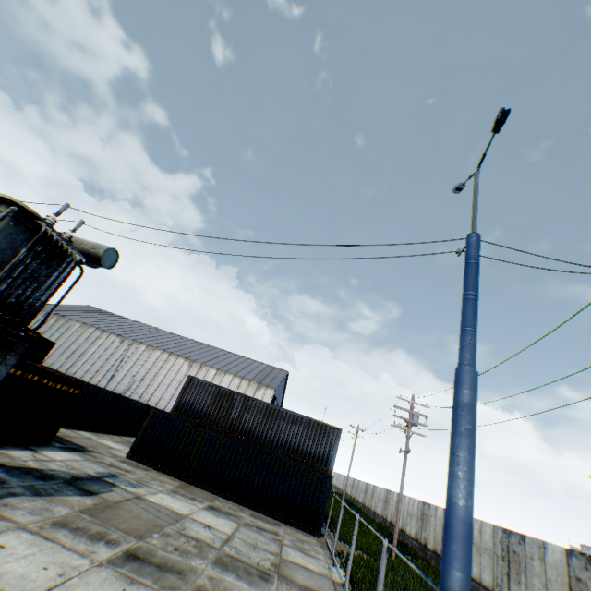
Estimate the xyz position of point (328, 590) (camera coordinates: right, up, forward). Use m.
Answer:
(1.05, -9.45, 9.47)

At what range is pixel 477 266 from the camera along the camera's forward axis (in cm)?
519

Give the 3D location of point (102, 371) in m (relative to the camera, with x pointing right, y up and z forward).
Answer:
(-30.57, -12.04, 46.69)

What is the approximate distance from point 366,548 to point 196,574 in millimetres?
14460

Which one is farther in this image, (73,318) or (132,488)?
(73,318)

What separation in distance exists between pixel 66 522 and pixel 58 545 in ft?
4.49

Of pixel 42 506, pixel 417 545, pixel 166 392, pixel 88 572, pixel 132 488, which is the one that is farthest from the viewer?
pixel 166 392

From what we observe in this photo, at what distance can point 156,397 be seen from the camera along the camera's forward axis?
44.7 metres

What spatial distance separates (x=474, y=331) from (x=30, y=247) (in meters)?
10.1

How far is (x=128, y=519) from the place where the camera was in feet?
30.1

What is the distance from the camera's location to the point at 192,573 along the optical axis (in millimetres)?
7355

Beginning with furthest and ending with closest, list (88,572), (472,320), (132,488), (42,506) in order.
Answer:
(132,488)
(42,506)
(88,572)
(472,320)

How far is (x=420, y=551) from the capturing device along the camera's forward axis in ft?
75.2

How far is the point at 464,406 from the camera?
4027 mm

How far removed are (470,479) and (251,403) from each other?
785 inches

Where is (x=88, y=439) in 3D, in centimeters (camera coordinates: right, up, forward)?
(-1353, -937, 1928)

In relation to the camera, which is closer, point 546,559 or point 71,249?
point 71,249

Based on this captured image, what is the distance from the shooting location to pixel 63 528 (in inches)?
283

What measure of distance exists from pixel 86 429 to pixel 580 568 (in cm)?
2901

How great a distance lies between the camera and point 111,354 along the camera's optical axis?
48.8 metres

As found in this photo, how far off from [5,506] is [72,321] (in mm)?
55453

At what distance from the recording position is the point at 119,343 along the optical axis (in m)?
50.1

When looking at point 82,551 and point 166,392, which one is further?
point 166,392
